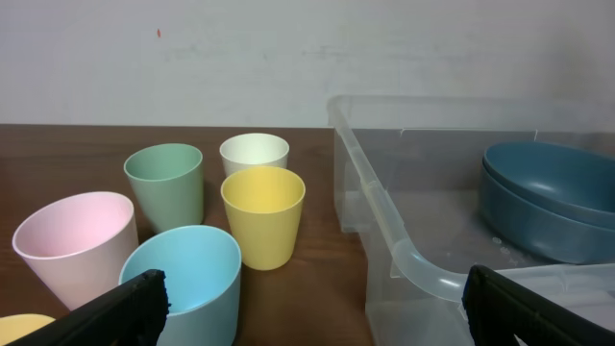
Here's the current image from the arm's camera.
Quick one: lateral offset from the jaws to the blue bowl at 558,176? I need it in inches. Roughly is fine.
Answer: 13 right
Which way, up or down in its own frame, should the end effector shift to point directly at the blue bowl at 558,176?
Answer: down
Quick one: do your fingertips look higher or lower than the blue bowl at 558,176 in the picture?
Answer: lower
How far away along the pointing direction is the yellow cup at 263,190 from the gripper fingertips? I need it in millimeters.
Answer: 217
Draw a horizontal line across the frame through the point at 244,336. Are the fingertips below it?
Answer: no
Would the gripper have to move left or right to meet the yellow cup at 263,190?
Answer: left
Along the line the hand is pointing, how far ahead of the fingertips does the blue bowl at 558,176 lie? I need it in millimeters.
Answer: 285
